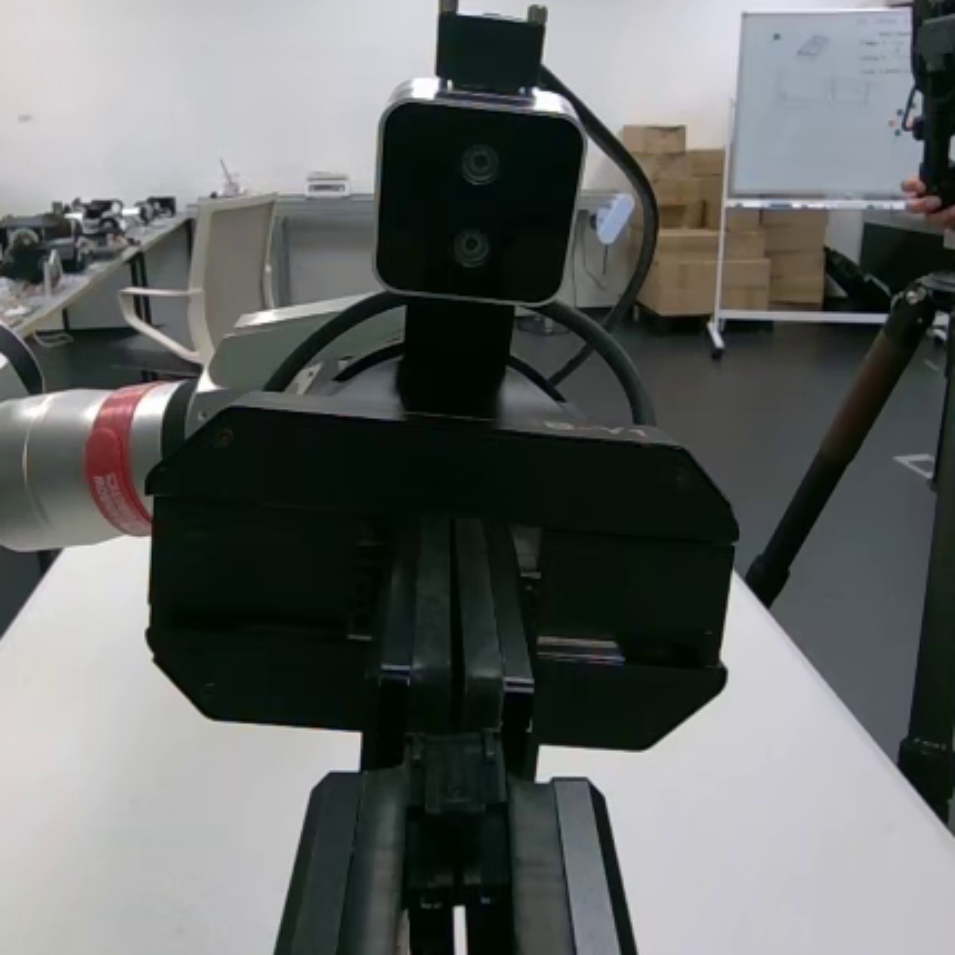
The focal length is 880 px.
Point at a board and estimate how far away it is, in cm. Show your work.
Position in the image: (804, 101)
Endpoints: (824, 12), (824, 197)
Size in pixels = 197 - 12 = 185 px
Actual size: about 88.6 cm
Depth = focal length * actual size / size in pixels = 880 * 88.6 / 185 = 421.4 cm
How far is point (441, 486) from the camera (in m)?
0.174
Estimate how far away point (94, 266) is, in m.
3.068
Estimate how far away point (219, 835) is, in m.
0.575
